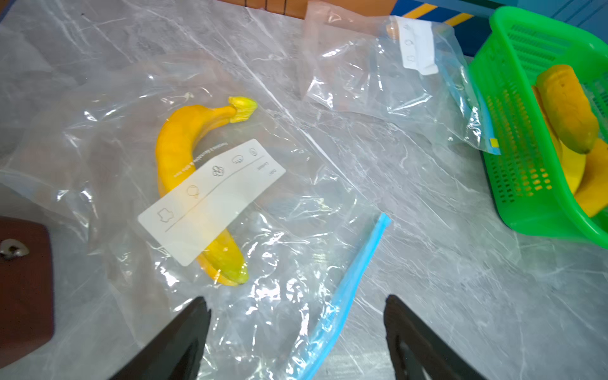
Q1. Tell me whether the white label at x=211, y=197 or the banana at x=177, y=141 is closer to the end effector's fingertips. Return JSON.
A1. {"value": "white label"}

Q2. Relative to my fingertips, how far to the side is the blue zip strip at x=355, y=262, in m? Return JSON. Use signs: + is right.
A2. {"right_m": 0.069}

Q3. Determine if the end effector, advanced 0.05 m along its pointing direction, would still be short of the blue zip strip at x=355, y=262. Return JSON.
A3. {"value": true}

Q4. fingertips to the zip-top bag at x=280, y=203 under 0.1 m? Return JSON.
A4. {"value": false}

